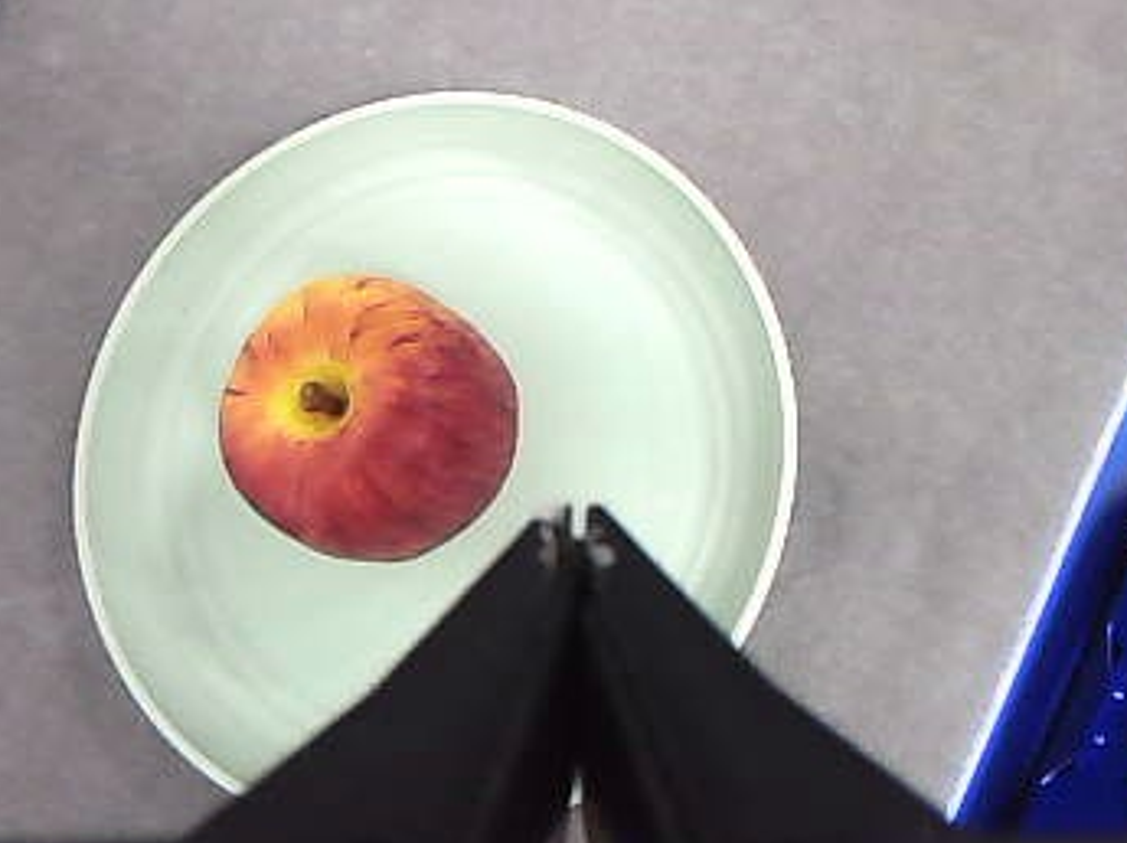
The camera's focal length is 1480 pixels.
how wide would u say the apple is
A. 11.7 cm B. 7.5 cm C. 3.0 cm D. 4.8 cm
B
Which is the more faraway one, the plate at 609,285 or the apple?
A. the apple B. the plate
B
